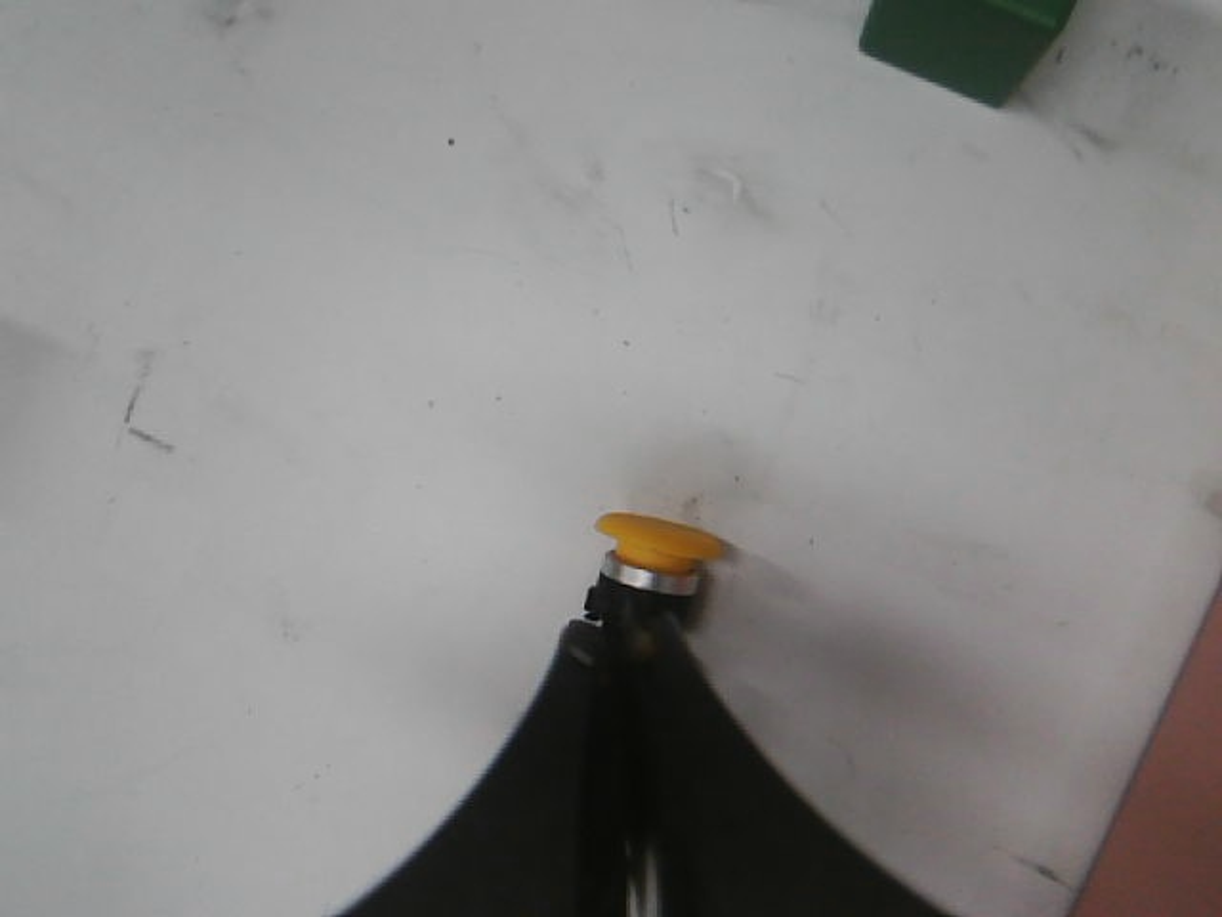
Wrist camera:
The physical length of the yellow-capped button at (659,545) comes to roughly 3 centimeters.
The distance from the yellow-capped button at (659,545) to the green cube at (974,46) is 17 centimeters.
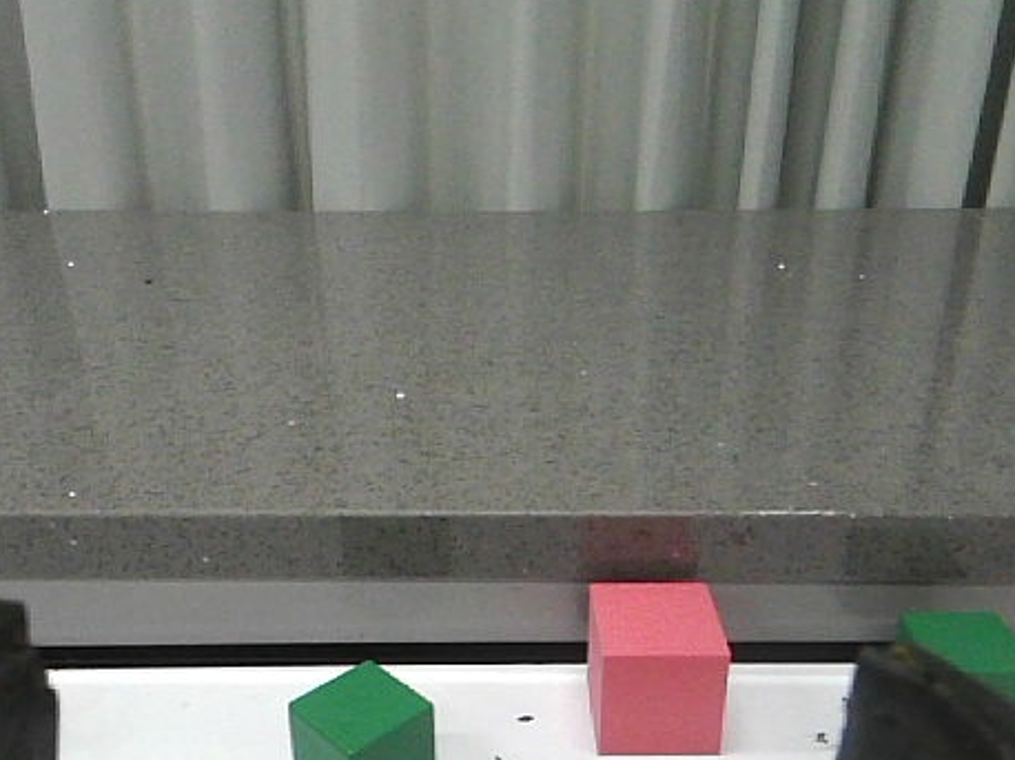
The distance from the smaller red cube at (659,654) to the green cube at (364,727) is 14 centimeters.
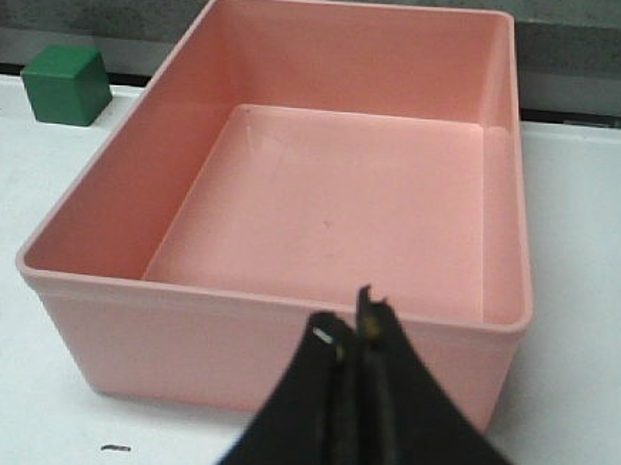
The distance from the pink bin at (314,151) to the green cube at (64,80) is 21 centimeters.
